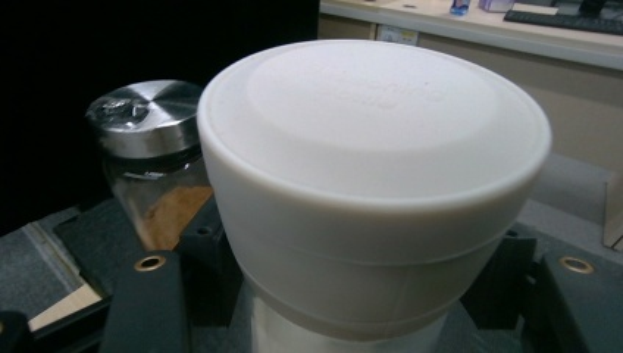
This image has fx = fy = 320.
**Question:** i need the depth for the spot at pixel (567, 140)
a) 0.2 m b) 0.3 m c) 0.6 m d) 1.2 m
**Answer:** d

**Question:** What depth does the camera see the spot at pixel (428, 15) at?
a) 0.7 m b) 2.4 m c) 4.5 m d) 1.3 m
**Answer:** d

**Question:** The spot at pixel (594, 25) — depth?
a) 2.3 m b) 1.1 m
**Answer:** b

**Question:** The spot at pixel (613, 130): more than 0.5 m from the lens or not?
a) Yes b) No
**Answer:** a

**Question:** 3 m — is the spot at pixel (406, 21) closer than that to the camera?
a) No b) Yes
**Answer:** b

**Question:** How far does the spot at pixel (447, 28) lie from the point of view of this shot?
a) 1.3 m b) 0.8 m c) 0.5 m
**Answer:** a

